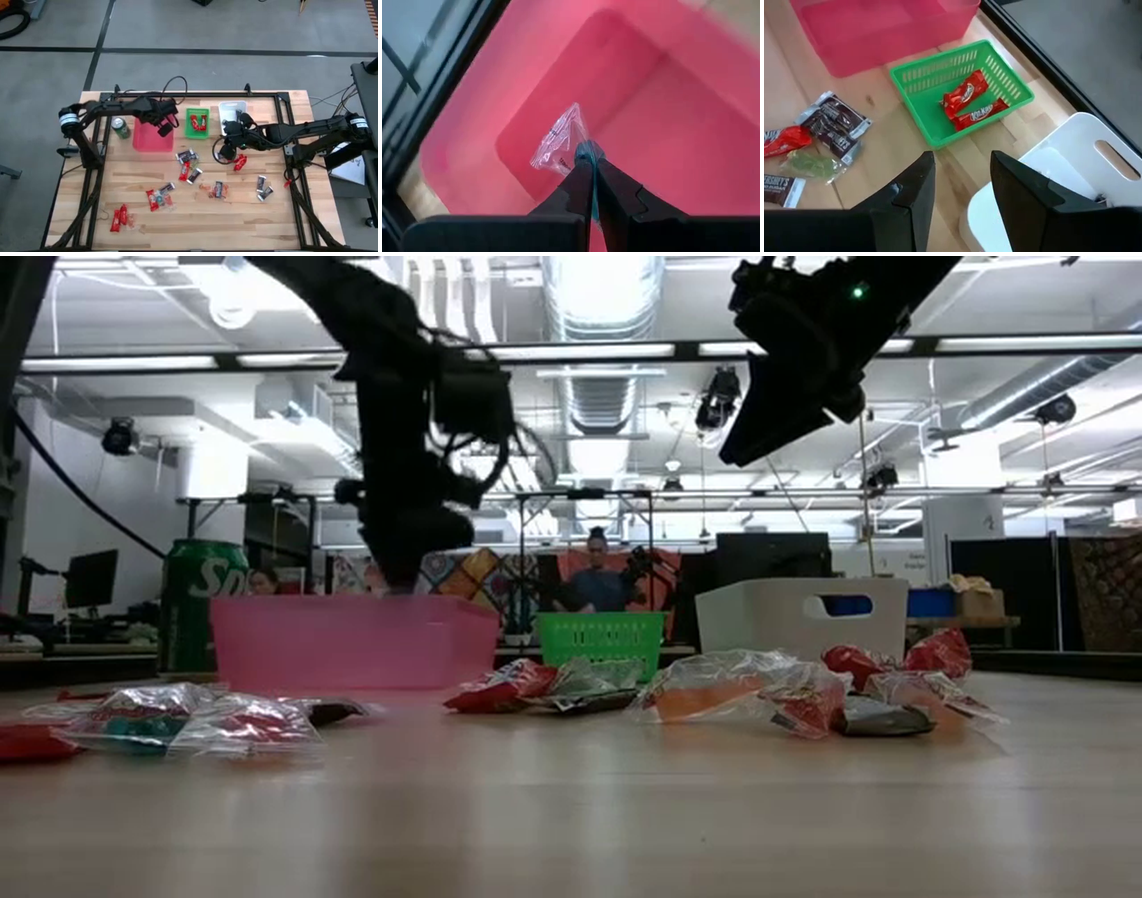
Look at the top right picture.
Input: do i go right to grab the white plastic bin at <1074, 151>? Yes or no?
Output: Yes
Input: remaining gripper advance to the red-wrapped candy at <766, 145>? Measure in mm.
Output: 127
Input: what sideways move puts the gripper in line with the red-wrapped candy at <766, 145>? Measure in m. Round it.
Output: 0.21 to the left
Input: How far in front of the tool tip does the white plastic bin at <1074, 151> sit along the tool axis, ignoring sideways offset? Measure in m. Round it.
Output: 0.17
